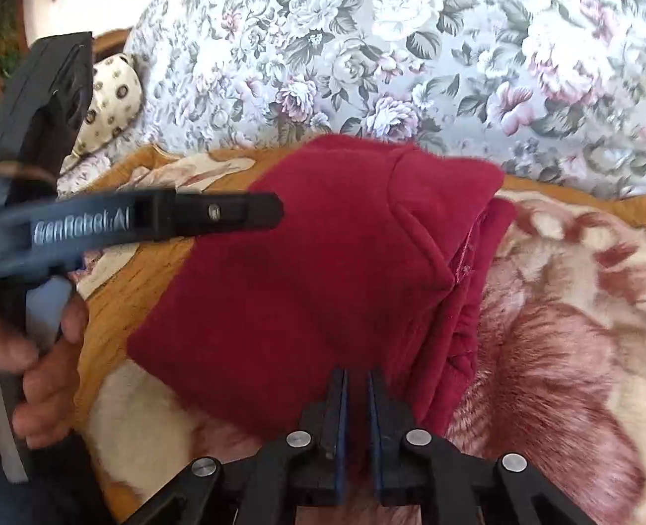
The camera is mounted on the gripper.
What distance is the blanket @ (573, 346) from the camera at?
12 cm, roughly.
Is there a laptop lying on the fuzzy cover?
No, there is no laptop in view.
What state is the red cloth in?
Folded up
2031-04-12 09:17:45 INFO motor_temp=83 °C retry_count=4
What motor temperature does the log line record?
The log line records a motor temperature of 83 °C.
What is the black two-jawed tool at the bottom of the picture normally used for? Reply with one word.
Gripping
